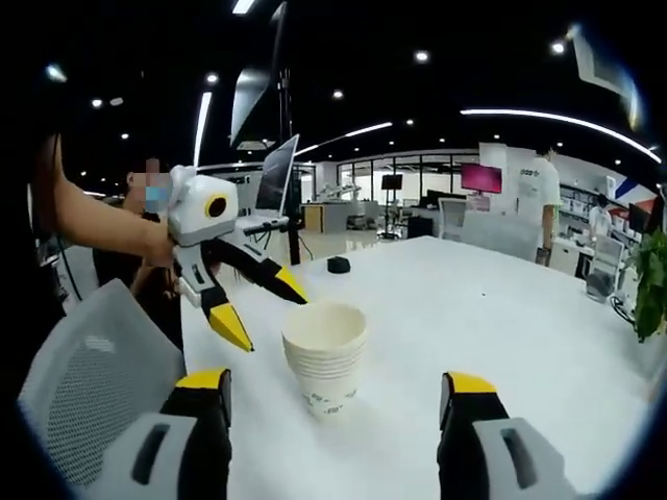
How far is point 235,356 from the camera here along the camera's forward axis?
286mm

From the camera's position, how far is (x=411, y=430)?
0.172m

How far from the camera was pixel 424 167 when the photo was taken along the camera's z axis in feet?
15.647

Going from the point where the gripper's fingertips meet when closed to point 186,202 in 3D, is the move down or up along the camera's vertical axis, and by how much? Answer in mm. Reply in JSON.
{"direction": "up", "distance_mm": 120}

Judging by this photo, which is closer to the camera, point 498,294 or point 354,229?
point 498,294

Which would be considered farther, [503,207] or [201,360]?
[503,207]

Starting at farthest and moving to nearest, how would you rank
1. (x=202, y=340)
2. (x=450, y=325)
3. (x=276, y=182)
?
(x=276, y=182) → (x=450, y=325) → (x=202, y=340)

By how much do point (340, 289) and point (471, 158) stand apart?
5.335m

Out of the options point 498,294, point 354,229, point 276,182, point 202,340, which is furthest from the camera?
point 354,229

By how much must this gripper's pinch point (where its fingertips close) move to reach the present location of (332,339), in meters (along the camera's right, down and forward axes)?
(-0.013, 0.016, 0.083)

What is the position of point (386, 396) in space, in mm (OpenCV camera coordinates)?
(61, 153, 223)

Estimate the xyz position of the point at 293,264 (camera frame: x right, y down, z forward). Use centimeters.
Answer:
(-15.1, -1.1, 79.5)

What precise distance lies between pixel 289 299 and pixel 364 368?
137mm

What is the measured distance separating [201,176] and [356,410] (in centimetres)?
30.8

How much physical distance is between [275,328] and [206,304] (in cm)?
20.4

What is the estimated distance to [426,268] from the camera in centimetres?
65.8

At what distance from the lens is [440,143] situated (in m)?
4.239

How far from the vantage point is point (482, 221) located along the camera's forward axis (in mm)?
930

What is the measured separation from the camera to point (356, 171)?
5532 mm

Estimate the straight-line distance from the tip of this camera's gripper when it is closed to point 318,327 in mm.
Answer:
86

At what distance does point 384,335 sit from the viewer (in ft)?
1.120

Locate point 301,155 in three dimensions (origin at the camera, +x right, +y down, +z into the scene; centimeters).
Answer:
(-88.6, -300.3, 533.2)

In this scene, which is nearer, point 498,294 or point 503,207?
point 498,294

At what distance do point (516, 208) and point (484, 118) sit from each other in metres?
1.826

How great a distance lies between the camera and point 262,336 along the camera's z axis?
1.112 ft

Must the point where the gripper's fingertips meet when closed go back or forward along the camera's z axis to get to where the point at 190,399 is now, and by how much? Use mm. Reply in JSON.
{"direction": "back", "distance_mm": 64}

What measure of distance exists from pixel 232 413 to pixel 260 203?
28.35 inches
